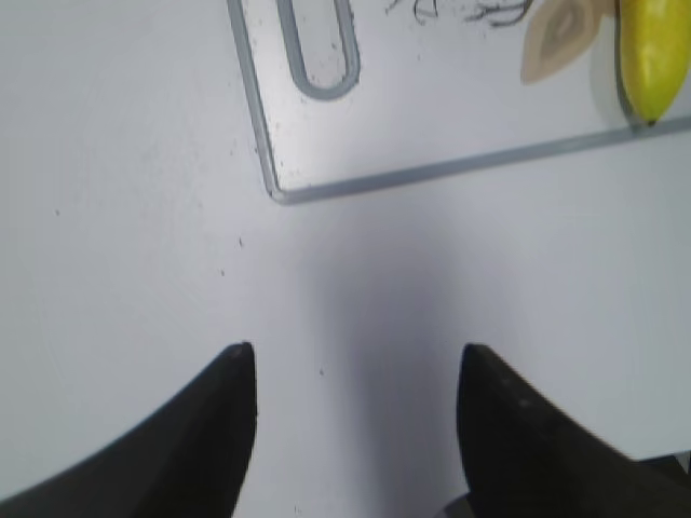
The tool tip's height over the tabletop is 20.6 cm.
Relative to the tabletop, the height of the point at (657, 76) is 3.4 cm.
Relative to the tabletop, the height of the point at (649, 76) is 3.3 cm.
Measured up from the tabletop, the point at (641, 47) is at 3.4 cm.
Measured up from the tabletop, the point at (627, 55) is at 2.9 cm.
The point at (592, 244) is 0.0 cm above the tabletop.
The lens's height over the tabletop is 32.1 cm.
